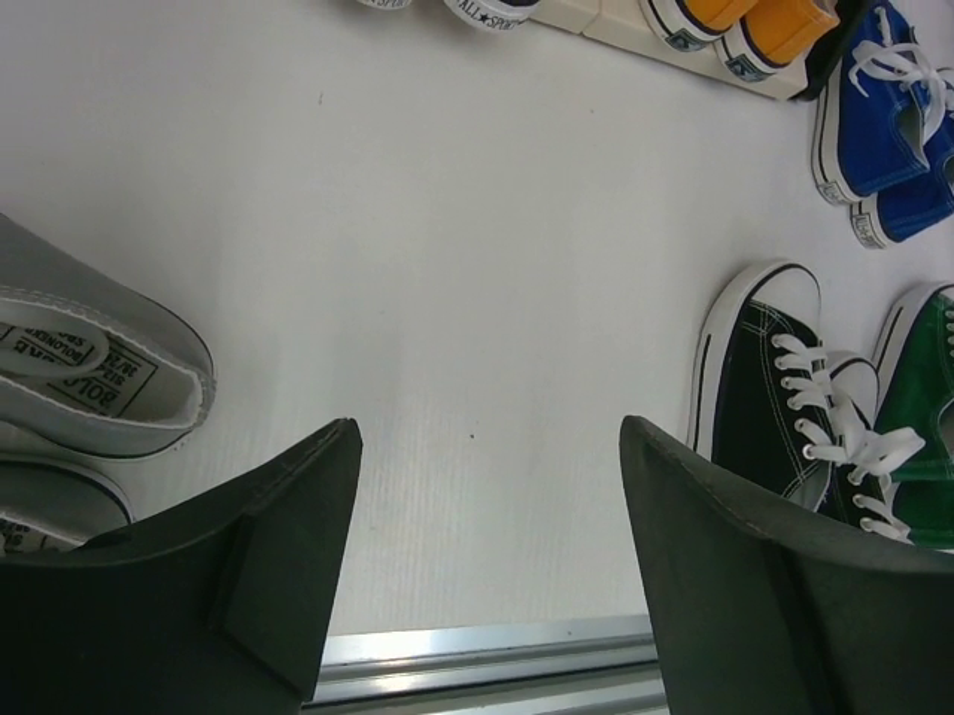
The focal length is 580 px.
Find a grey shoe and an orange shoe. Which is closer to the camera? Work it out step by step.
Grey shoe: pixel (105, 371), depth: about 22.9 cm
Orange shoe: pixel (777, 30), depth: about 39.8 cm
Compare the depths: 22.9 < 39.8
Closer to the camera: grey shoe
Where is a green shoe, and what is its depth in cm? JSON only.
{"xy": [915, 346], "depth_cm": 53.5}
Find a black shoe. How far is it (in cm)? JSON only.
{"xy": [760, 423], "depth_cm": 38.7}
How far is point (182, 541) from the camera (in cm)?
7.3
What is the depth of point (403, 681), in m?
0.303
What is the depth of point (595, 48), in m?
0.410
